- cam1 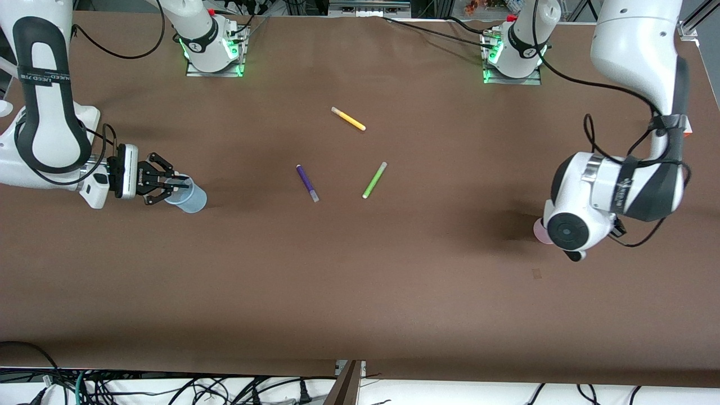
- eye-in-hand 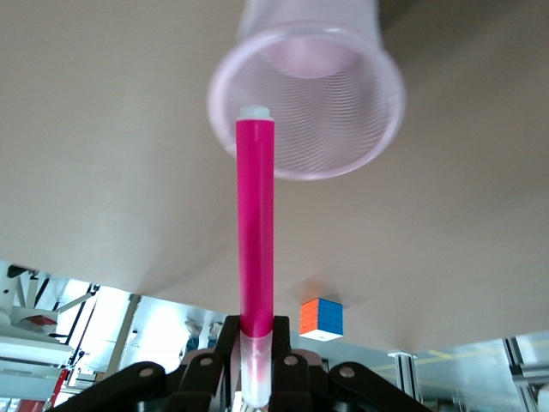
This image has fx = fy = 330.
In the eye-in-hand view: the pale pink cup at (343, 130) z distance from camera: 0.202 meters
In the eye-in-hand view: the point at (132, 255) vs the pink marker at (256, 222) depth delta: 0.404 meters
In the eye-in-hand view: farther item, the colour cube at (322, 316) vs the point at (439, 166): The colour cube at (322, 316)
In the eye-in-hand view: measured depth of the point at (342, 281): 0.555 meters
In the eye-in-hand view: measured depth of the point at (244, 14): 0.210 meters
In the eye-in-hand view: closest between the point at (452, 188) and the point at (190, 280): The point at (452, 188)
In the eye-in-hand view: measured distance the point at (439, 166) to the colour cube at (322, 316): 0.386 meters
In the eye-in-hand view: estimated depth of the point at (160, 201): 0.397 meters
